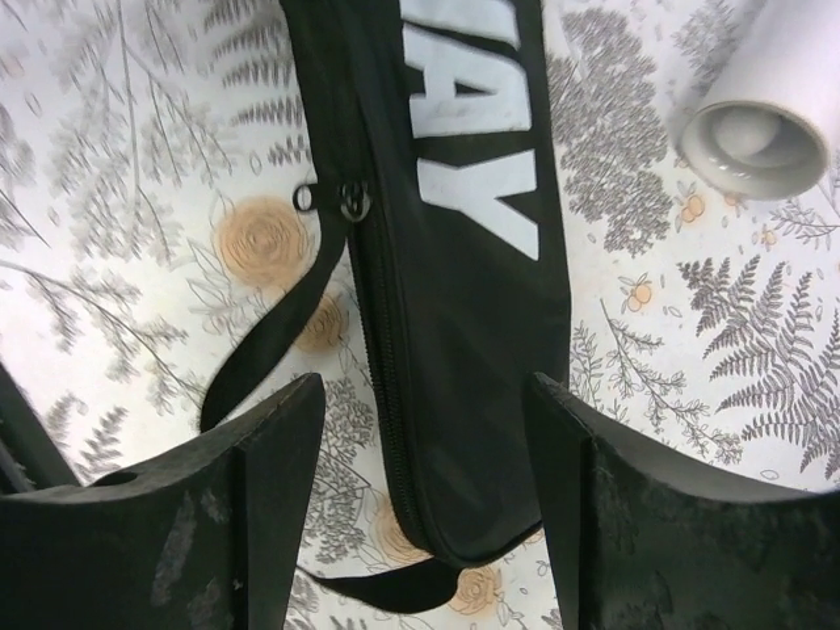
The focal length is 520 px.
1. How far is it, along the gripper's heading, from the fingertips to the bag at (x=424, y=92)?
12.1 centimetres.
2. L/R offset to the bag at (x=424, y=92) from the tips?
Right by 0.2 centimetres.
